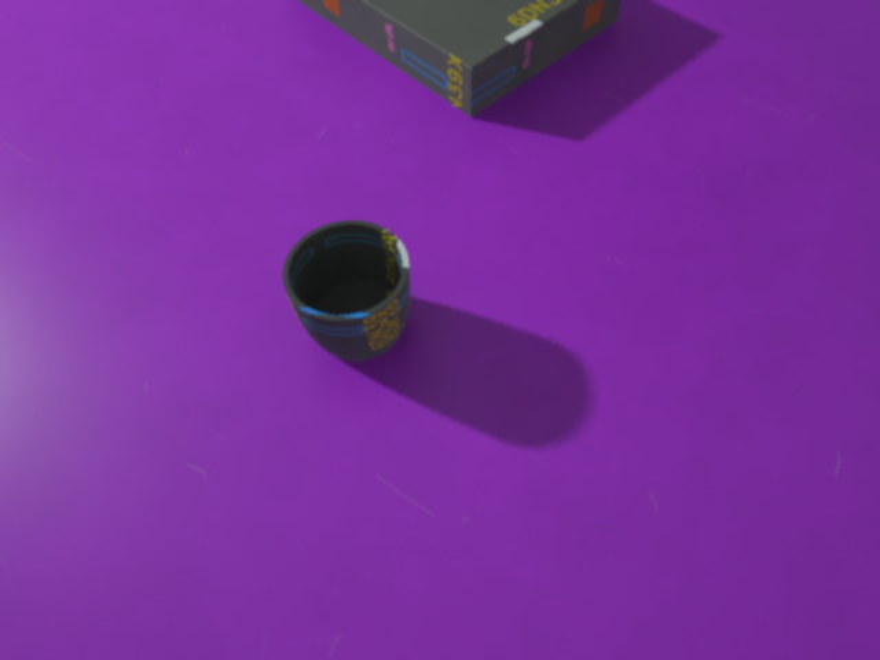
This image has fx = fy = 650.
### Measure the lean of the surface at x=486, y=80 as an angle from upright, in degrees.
0

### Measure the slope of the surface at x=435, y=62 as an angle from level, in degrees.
90

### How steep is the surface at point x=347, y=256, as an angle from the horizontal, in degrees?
84

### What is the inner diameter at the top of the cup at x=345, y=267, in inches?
1.9

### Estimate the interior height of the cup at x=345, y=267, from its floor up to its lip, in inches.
1.4

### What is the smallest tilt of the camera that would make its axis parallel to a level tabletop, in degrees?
57

